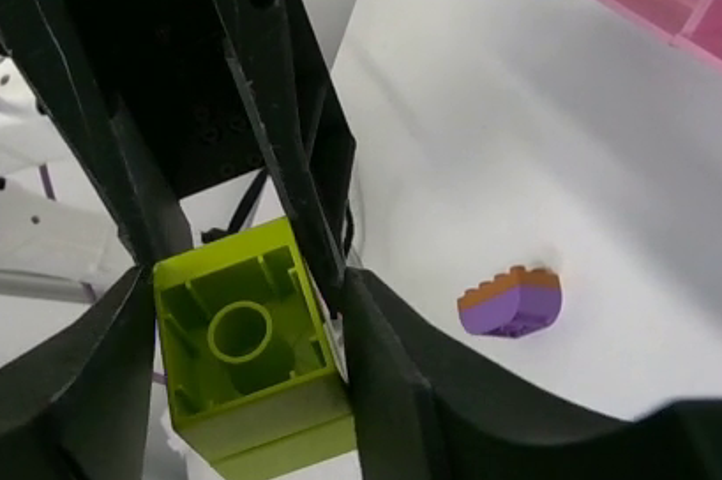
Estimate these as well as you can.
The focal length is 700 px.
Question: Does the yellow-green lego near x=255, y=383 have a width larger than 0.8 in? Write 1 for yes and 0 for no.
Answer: 1

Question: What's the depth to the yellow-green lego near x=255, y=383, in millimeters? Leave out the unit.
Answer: 131

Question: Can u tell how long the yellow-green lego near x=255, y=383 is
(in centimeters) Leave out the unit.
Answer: 5

